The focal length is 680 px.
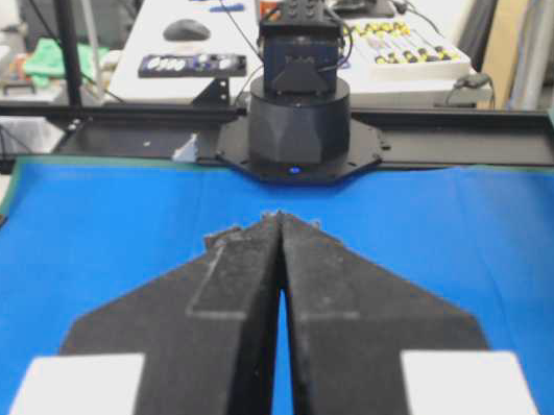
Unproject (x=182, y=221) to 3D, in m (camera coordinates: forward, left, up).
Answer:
(0.713, 0.100, -0.015)

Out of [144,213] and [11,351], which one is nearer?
[11,351]

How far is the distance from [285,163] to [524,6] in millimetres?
2271

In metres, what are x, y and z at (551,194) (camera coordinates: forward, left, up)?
(0.773, -0.315, 0.015)

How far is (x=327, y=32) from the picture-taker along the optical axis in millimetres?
739

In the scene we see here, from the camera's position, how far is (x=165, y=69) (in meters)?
1.26

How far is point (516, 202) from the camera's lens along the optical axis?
2.479ft

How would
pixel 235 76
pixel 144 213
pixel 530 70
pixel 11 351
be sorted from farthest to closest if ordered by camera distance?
pixel 530 70
pixel 235 76
pixel 144 213
pixel 11 351

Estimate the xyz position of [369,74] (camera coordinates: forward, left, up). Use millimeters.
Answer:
(1239, -170, 244)

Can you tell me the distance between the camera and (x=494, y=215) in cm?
73.1

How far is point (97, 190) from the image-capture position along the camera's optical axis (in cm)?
76.8

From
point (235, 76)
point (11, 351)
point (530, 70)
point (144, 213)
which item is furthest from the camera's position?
point (530, 70)

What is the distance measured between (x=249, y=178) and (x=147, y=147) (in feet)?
0.52

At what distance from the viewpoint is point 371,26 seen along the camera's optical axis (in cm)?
147.5

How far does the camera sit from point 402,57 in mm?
1292

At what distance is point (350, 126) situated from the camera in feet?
2.74

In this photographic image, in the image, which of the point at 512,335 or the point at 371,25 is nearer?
the point at 512,335

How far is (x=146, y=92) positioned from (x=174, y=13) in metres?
0.54

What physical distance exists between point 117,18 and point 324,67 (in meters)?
2.44

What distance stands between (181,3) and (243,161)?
1.07 metres

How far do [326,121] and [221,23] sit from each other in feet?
2.92

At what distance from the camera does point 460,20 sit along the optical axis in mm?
2777

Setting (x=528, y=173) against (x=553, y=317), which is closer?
(x=553, y=317)
